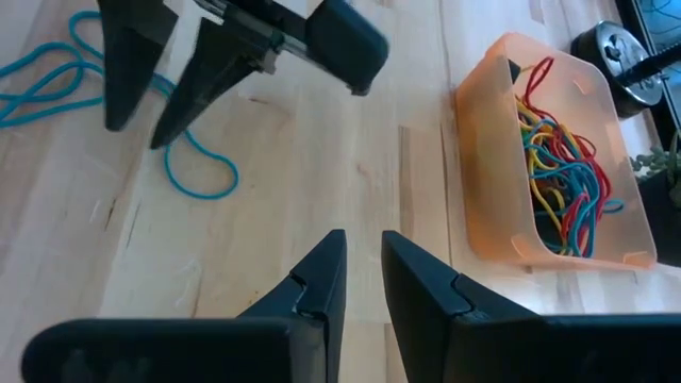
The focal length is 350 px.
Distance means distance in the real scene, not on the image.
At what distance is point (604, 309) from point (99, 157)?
1.375 ft

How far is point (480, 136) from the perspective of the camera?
283 mm

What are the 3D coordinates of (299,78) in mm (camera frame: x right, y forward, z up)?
(-30, 267, 86)

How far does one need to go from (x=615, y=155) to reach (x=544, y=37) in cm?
21.0

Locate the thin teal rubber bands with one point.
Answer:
(65, 79)

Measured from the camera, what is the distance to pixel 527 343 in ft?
0.139

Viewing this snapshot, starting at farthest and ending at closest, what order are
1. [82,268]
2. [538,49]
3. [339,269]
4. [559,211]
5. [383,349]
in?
[538,49] → [559,211] → [383,349] → [82,268] → [339,269]

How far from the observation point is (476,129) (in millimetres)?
290

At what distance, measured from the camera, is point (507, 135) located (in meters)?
0.251

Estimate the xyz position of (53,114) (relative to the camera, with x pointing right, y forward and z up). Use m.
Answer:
(-0.161, 0.194, 0.042)

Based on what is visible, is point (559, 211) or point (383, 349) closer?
point (383, 349)

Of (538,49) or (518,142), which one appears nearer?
(518,142)

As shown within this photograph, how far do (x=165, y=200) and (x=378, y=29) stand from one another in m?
0.236

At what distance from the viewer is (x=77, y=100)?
0.200 meters

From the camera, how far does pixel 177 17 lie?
0.197 metres

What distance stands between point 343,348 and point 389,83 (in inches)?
8.40

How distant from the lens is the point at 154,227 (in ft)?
0.642

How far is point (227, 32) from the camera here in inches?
6.00
